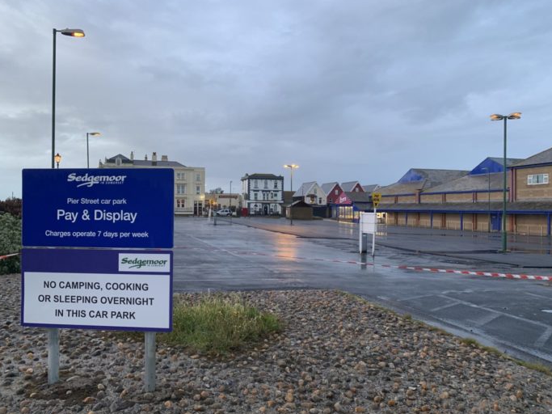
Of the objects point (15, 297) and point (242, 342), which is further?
point (15, 297)

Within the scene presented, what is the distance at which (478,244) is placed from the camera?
31.0m

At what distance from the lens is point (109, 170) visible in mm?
4507

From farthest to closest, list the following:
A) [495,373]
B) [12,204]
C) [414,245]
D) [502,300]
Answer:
1. [414,245]
2. [12,204]
3. [502,300]
4. [495,373]

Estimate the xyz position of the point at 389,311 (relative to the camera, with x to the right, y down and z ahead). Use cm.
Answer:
(222, 204, 810)

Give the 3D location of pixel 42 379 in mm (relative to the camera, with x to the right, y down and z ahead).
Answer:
(-2555, 1889, 4535)

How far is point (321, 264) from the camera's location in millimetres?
17188

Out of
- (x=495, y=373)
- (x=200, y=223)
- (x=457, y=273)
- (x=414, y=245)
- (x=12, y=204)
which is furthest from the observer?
(x=200, y=223)

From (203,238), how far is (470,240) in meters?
22.5

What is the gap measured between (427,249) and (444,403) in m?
23.0

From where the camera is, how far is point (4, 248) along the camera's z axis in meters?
13.0

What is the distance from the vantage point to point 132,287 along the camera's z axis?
435cm

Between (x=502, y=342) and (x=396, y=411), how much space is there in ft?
12.5

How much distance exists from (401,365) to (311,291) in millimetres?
5196

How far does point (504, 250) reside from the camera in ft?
83.0

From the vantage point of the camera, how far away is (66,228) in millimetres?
4458

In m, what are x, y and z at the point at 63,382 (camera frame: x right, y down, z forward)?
(-2.29, 1.89, 4.47)

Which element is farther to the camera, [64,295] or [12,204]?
[12,204]

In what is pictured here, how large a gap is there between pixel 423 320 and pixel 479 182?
56.9 meters

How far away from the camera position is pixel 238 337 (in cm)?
565

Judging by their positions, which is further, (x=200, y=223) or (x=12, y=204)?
(x=200, y=223)

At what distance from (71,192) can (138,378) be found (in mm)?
2161

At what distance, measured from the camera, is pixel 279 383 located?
448 centimetres
